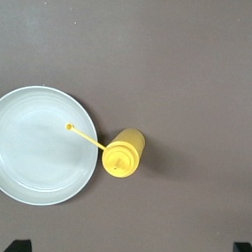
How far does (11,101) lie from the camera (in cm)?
58.2

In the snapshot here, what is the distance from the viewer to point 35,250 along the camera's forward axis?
0.62 m

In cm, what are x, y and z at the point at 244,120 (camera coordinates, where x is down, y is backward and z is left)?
(-0.9, -55.2, -19.7)

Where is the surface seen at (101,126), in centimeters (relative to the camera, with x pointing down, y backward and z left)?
(0.0, -58.4, 4.0)

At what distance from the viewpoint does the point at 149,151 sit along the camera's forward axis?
1.895 ft

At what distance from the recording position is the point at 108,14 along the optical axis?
1.846 ft

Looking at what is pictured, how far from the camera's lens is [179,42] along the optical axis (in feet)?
1.81

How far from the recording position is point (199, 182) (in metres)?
0.57

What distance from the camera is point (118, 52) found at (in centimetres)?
56.7

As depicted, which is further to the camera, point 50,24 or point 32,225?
point 32,225

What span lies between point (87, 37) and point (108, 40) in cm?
3.5

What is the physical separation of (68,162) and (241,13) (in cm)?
37.7

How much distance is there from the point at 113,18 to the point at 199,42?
0.14 m

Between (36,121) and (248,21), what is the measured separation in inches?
15.18

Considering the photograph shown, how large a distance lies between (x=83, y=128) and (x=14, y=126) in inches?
4.72

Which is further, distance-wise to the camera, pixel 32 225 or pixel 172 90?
pixel 32 225

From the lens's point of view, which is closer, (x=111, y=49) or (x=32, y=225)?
(x=111, y=49)

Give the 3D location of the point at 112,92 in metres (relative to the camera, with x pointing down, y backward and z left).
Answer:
(-0.056, -0.575, 0.021)

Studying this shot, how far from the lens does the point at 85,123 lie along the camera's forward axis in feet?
1.86

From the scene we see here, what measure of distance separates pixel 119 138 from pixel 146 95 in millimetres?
115

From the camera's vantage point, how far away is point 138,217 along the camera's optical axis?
0.59 meters
